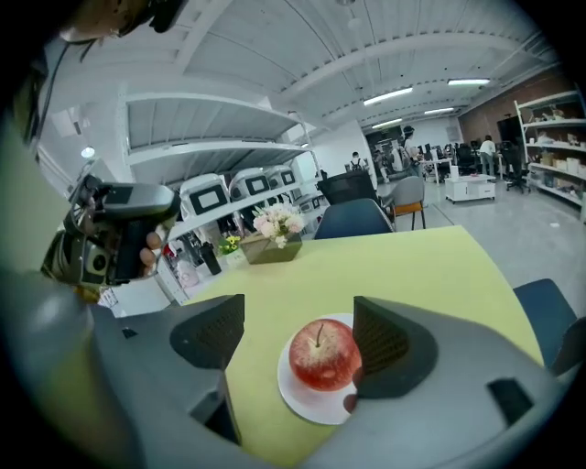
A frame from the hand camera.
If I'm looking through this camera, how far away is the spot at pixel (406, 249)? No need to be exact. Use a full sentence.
Seen from the camera, the spot at pixel (406, 249) lies at a depth of 30cm.
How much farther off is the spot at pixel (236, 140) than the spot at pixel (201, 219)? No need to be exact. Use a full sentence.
The spot at pixel (236, 140) is more remote from the camera than the spot at pixel (201, 219) by 80cm.
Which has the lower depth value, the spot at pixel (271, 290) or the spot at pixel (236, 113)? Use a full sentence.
In this photo, of the spot at pixel (271, 290) and the spot at pixel (236, 113), the one closer to the camera is the spot at pixel (271, 290).
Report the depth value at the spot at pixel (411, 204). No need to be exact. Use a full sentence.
From the viewpoint of this photo, the spot at pixel (411, 204) is 119cm away.
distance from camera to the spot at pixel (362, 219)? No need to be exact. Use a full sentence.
The spot at pixel (362, 219) appears at a camera distance of 67cm.
